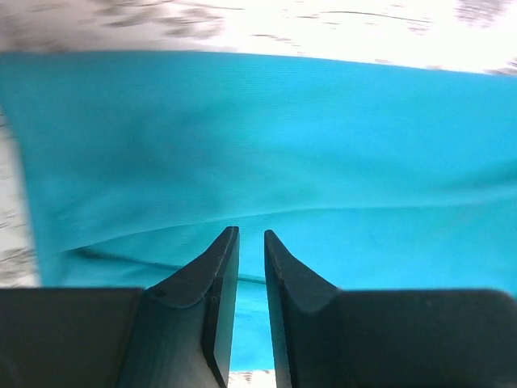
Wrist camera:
Prompt: lateral delta fingertips to the teal cloth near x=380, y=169
Measure in centimeters. A rough figure will do. Return JSON. Use signs: + is right.
Response: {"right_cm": 9}

Prompt: How far is it, along the gripper's heading, from the fingertips to the teal cloth, in centimeters? A rough figure will do. Return JSON.
Response: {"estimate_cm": 7}

